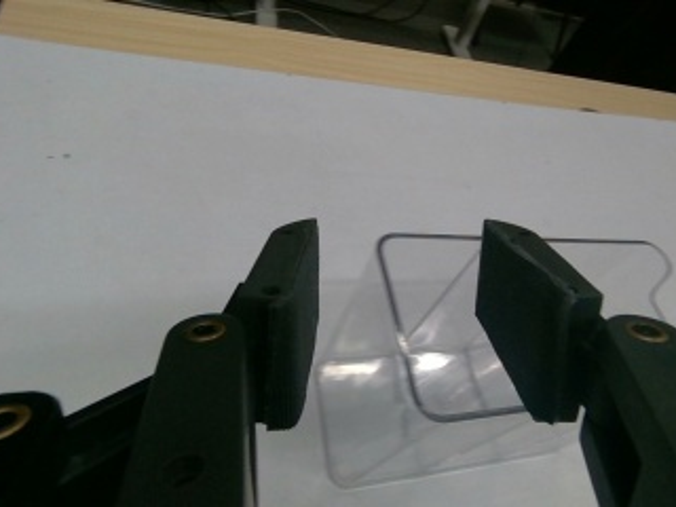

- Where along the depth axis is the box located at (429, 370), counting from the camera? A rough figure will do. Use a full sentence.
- The box located at (429, 370) lies at roughly 10 inches from the camera.
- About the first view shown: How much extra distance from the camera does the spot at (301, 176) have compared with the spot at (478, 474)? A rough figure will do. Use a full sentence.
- The spot at (301, 176) is more remote from the camera than the spot at (478, 474) by 3 inches.
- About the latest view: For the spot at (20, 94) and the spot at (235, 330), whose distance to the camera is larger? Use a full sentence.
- Given the spot at (20, 94) and the spot at (235, 330), the farther one from the lens is the spot at (20, 94).
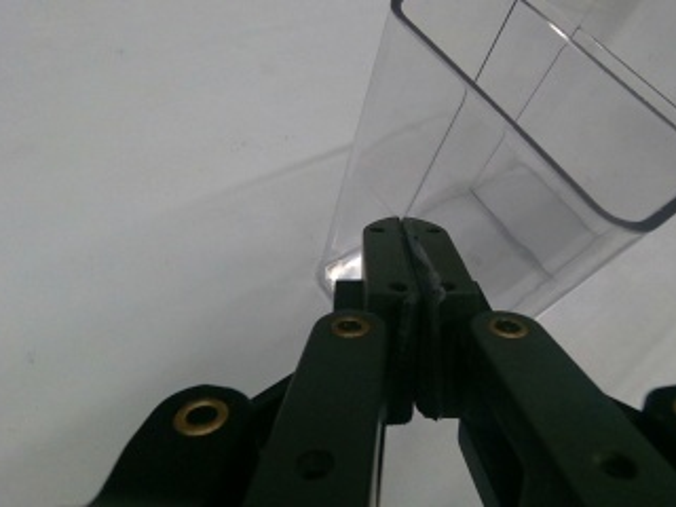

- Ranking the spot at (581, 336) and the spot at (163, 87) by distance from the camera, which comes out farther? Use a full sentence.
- In this photo, of the spot at (581, 336) and the spot at (163, 87), the more distant one is the spot at (163, 87).
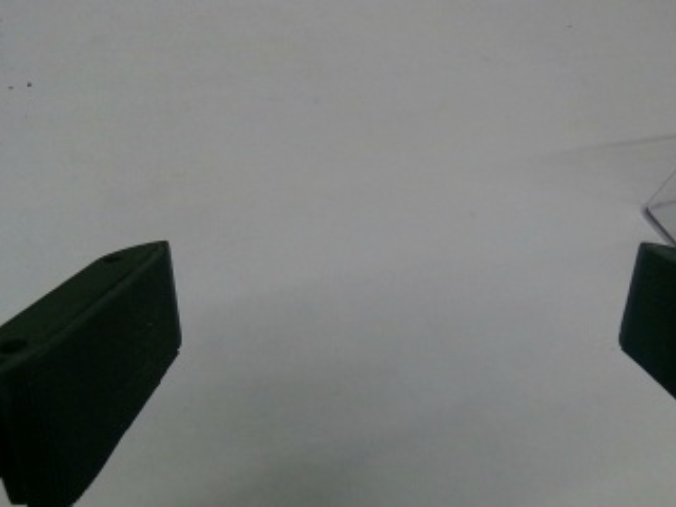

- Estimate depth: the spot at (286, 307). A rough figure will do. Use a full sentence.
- Along the camera's viewing axis, the spot at (286, 307) is 7 inches out.
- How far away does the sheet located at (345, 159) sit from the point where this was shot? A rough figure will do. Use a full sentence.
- The distance between the lens and the sheet located at (345, 159) is 9 inches.
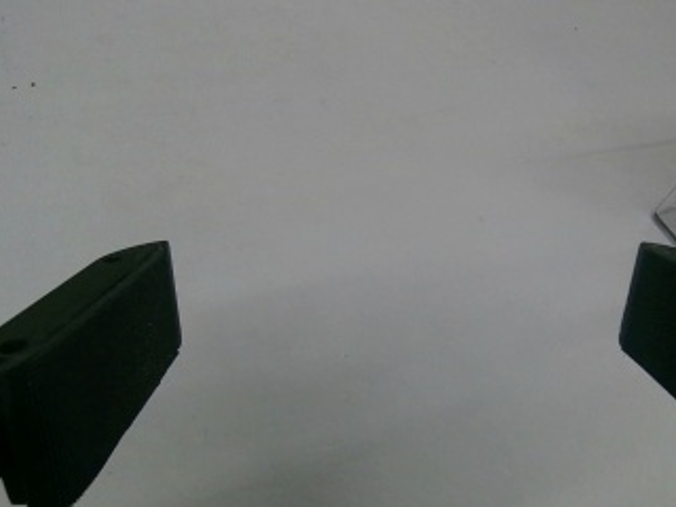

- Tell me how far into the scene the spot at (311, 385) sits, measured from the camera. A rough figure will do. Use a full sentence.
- The image puts the spot at (311, 385) at a depth of 6 inches.
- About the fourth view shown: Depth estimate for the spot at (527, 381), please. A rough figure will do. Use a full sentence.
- Along the camera's viewing axis, the spot at (527, 381) is 6 inches out.
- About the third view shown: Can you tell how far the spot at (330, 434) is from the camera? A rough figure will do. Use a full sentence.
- The spot at (330, 434) is at a depth of 6 inches.
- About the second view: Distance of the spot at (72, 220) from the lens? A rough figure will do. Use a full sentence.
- The spot at (72, 220) is at a depth of 6 inches.
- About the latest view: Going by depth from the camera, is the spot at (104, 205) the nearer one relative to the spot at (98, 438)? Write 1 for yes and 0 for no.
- 0
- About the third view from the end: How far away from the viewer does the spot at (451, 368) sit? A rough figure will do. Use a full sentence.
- By my estimate, the spot at (451, 368) is 3 inches from the camera.
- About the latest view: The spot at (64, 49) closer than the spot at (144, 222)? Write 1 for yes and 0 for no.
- 0
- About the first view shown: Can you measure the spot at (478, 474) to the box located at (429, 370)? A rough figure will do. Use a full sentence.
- The spot at (478, 474) and the box located at (429, 370) sit about 2 inches from each other.
